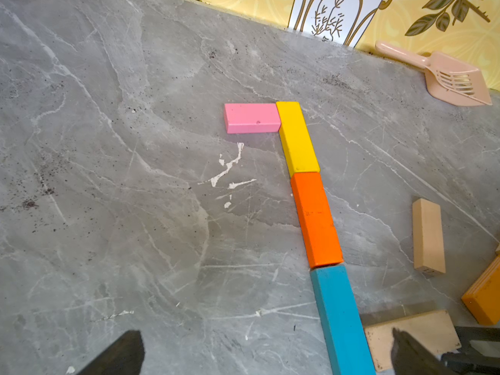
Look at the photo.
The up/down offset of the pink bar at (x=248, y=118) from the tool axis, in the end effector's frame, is 1.5in up.
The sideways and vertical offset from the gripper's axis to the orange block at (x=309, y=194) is 1.9in to the right and 0.8in down.
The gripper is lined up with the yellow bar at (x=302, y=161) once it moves 1.7in to the right and 0.0in up.
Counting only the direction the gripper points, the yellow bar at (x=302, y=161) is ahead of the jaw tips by 7.8in.
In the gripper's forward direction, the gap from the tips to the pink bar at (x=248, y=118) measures 8.8in.
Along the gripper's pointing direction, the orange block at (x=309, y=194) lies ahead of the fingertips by 6.6in.
